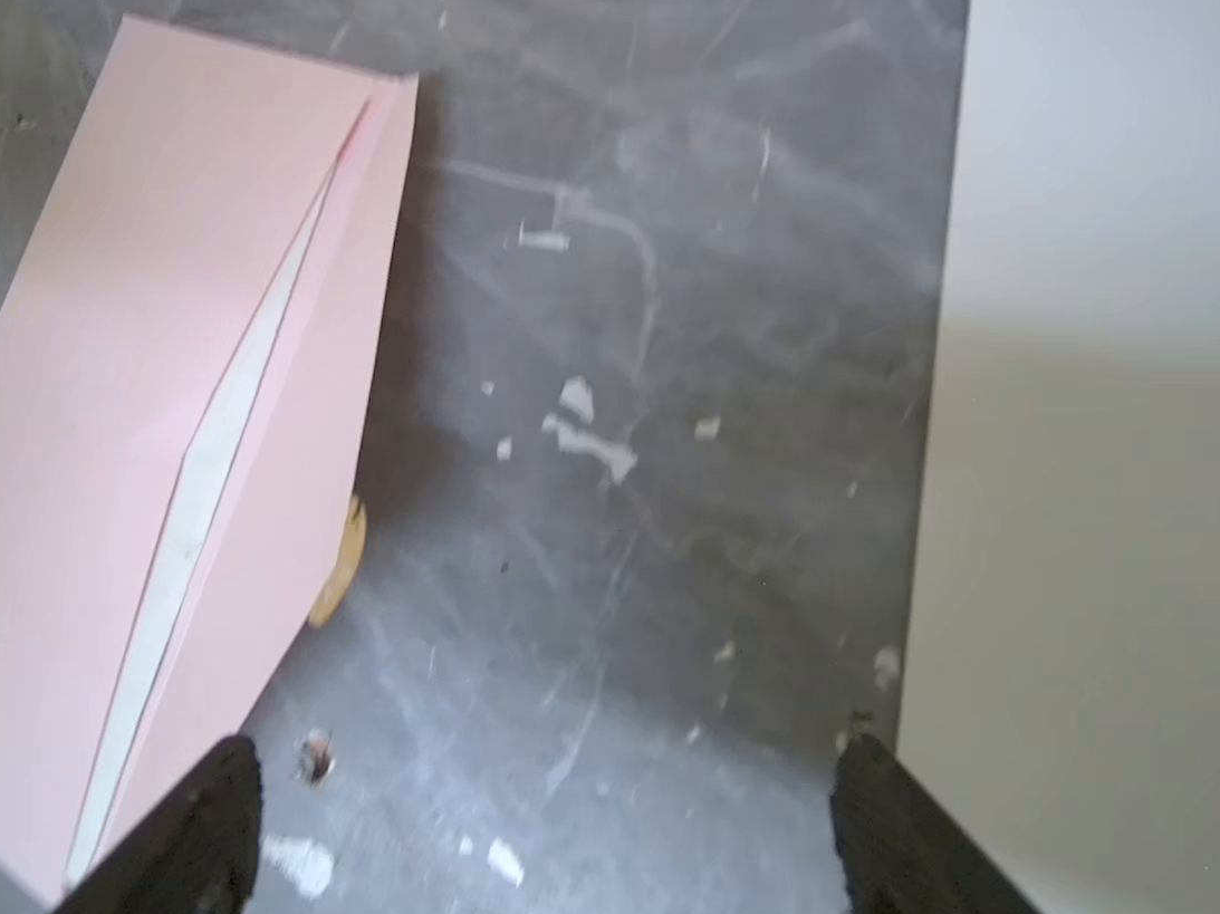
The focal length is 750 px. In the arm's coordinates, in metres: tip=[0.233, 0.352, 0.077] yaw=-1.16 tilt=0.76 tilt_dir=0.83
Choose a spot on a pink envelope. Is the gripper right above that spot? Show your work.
Pink envelope: at (123, 537)
Going straight down, the gripper lands at: (659, 676)
Gap right in the picture ≈ -0.147 m
Gap up in the picture ≈ 0.025 m
Picture right, in the arm's axes = (cos(yaw), sin(yaw)) = (cos(-1.16), sin(-1.16)) = (0.399, -0.917)
Picture up, in the arm's axes = (-sin(yaw), cos(yaw)) = (0.917, 0.399)
Move = gap right · picture right + gap up · picture up = -0.147 · (0.399, -0.917) + 0.025 · (0.917, 0.399) = (-0.036, 0.145) m
Goal = tip + move = (0.233, 0.352) + (-0.036, 0.145) = (0.197, 0.497) m
Distance to move = √((-0.036)² + 0.145²) = 0.149 m
Lined up (within 0.02 m)? 0.149 ≥ 0.02, so no
